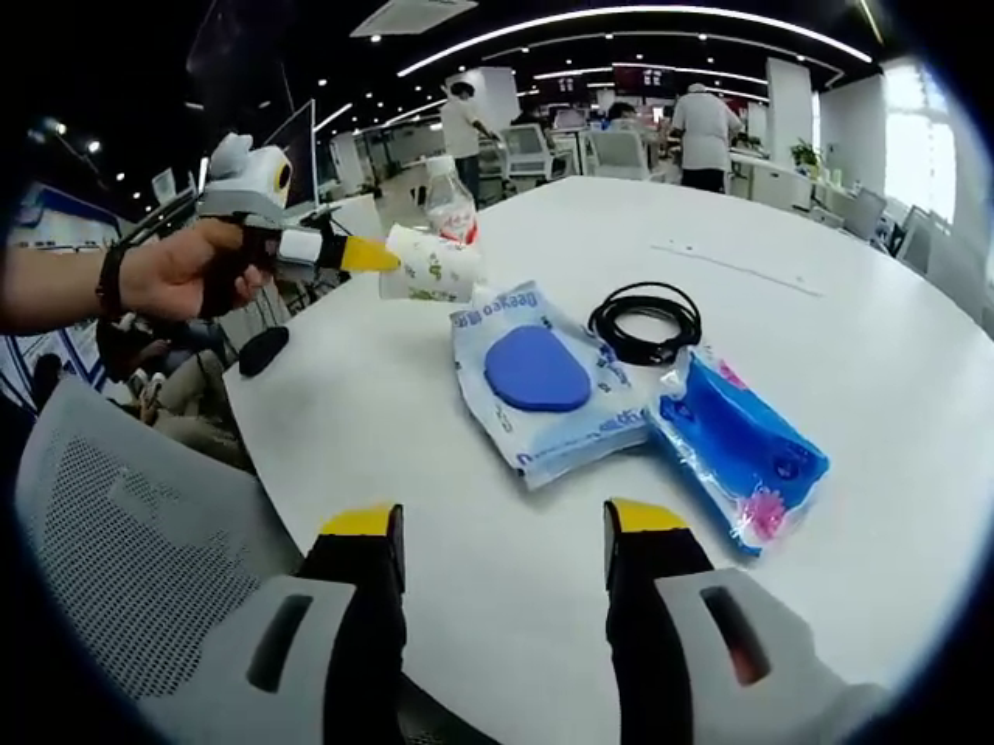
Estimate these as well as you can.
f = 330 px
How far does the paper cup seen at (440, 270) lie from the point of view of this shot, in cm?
Around 25.4 cm.

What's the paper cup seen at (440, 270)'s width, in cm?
Around 6.7 cm.

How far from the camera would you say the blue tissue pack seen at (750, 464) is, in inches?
Around 6.1 in.

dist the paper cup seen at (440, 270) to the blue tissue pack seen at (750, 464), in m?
Around 0.266 m.

